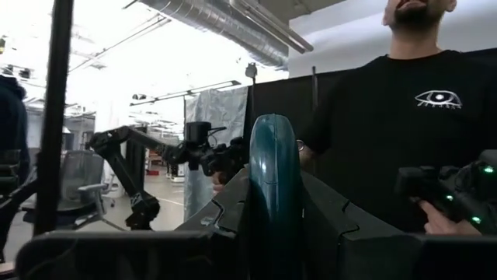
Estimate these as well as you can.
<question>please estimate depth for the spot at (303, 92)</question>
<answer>It's about 69.2 inches away.</answer>
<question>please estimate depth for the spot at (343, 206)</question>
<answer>It's about 2.8 inches away.</answer>
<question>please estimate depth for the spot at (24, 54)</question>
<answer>It's about 165.8 inches away.</answer>
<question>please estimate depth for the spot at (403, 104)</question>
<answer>It's about 24.4 inches away.</answer>
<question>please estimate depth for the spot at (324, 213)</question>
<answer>It's about 2.8 inches away.</answer>
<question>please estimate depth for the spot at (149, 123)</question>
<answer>It's about 189.8 inches away.</answer>
